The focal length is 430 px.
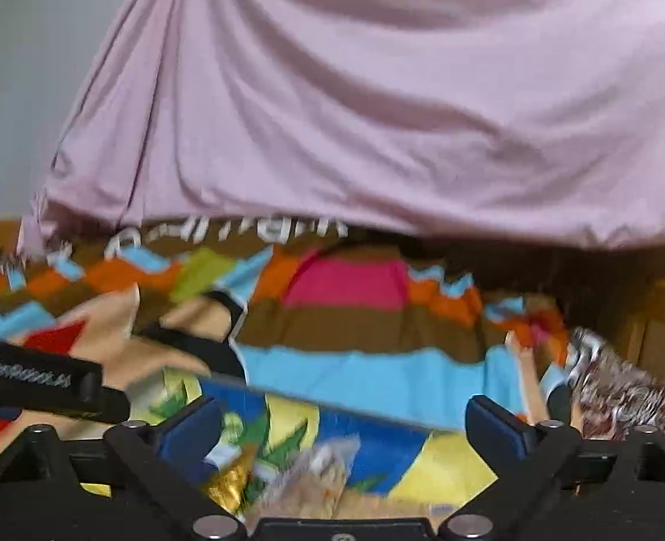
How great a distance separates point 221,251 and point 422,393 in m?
0.324

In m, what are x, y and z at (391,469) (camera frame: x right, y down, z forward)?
(0.047, 0.159, 0.319)

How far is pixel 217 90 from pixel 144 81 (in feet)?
0.743

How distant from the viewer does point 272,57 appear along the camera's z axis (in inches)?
28.62

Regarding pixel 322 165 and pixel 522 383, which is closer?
pixel 522 383

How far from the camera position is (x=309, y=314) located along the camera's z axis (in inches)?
18.85

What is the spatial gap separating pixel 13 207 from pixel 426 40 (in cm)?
130.5

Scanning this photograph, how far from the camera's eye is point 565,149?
0.477 m

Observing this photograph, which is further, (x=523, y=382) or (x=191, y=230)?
(x=191, y=230)

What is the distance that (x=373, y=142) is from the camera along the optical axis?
0.605 metres

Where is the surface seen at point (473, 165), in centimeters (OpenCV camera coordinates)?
(18.3, -13.8, 53.4)

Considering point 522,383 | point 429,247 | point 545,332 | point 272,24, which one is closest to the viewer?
point 522,383

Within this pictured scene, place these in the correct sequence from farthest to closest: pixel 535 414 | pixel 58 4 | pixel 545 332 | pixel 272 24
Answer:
pixel 58 4 → pixel 272 24 → pixel 545 332 → pixel 535 414

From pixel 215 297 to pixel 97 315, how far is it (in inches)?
5.55

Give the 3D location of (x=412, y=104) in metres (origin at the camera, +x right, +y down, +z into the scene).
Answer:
(0.110, -0.233, 0.570)

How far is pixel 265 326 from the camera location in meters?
0.467

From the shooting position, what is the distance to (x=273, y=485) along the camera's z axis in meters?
0.239

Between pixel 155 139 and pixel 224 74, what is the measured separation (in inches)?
7.63

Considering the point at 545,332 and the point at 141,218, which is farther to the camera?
the point at 141,218

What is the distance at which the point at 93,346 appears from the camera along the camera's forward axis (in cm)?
41.2

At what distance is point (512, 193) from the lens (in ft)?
1.694

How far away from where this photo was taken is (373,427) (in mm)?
348

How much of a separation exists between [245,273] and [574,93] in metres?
0.485
